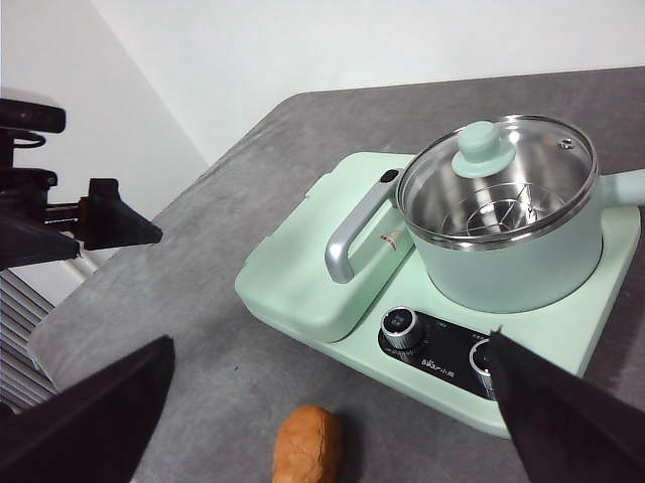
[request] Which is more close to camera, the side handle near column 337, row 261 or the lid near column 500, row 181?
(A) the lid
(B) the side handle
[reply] (A) the lid
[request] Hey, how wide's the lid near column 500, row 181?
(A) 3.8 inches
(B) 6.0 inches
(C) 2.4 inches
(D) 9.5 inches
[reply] (A) 3.8 inches
